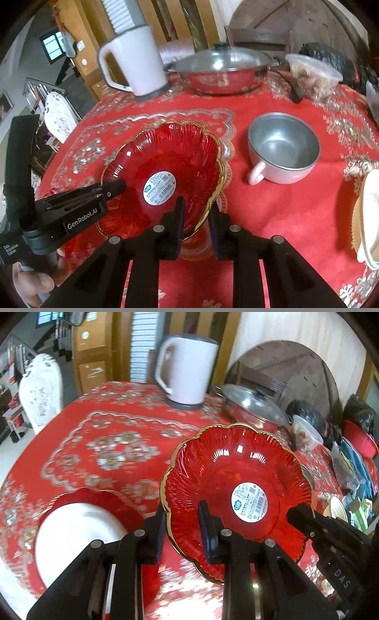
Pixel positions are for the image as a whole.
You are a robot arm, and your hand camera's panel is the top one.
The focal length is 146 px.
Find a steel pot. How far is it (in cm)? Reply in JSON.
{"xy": [220, 71], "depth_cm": 24.6}
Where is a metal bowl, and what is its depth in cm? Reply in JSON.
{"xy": [284, 148], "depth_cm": 18.9}
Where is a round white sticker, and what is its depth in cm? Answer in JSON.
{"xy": [159, 185], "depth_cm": 16.2}
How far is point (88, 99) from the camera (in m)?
2.382
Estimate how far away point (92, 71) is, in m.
0.834
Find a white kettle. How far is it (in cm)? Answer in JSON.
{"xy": [135, 61], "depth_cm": 31.9}
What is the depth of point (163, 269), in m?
0.139
